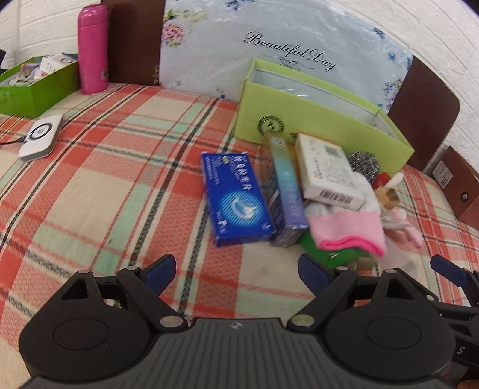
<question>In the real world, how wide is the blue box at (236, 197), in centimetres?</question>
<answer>Best guess: 5.7 centimetres.</answer>
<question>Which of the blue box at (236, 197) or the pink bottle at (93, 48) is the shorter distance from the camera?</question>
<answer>That's the blue box.</answer>
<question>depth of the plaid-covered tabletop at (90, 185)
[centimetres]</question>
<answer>It's roughly 20.2 centimetres from the lens.</answer>
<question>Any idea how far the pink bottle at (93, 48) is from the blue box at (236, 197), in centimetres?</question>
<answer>Straight line: 40.0 centimetres.</answer>
